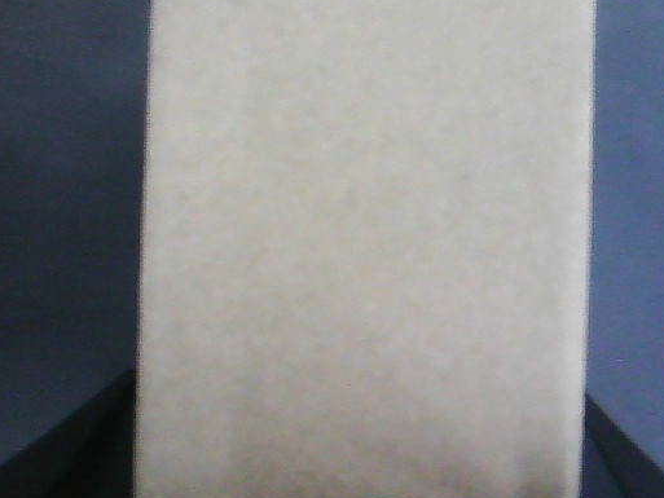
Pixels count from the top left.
Prompt: The point at (456, 223) — depth (centimetres)? Answer in JSON.
Response: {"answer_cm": 7.6}

Prompt: The point at (448, 92) — depth (centimetres)? Answer in JSON.
Response: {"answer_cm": 7.7}

Prompt: The point at (414, 69) — depth (centimetres)? Answer in JSON.
Response: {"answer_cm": 7.7}

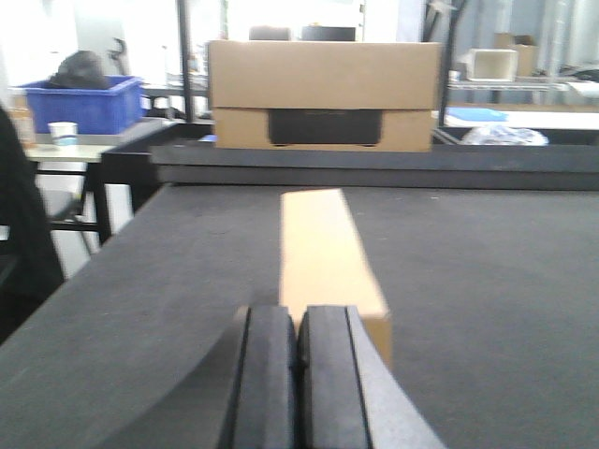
Prompt: The point at (224, 301) — depth (centimetres)? Answer in JSON.
Response: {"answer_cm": 54.3}

Prompt: The point at (375, 422) — depth (centimetres)? Answer in JSON.
Response: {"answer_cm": 7.7}

Prompt: The point at (480, 216) — depth (centimetres)? Answer in JSON.
Response: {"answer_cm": 83.3}

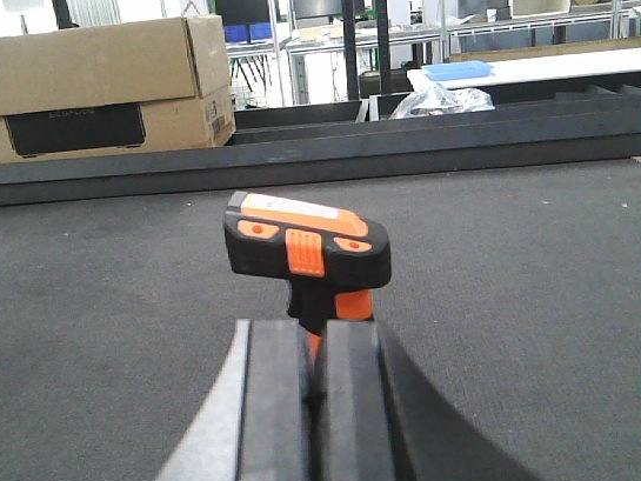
Prompt: The point at (79, 168) — depth (centimetres)? Answer in JSON.
Response: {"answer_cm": 103.2}

Prompt: The point at (169, 259) — depth (centimetres)? Answer in JSON.
Response: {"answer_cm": 76.8}

Prompt: The point at (471, 471) — depth (centimetres)? Answer in JSON.
Response: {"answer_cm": 7.6}

